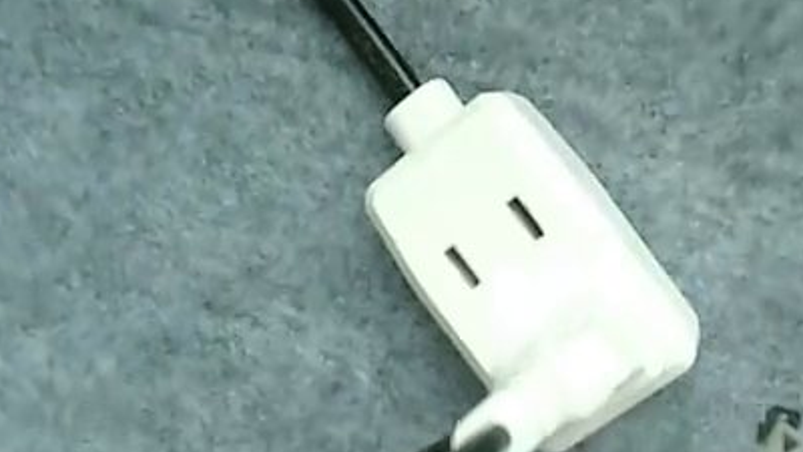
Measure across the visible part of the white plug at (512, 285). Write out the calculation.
Actual size ~ 5.2 cm
Opposite edges: (395, 109), (604, 423)
Size in the image = sqrt((604 - 395)**2 + (423 - 109)**2) = 377 px
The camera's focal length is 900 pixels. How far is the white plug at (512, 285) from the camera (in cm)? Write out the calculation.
Depth = focal length * actual size / size in the image = 900 * 5.2 / 377 = 12.4 cm
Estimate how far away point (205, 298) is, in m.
0.155
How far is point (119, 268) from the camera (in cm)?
15.6
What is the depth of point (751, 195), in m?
0.134
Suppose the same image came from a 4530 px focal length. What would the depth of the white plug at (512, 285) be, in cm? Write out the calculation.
Depth = focal length * actual size / size in the image = 4530 * 5.2 / 377 = 62.5 cm
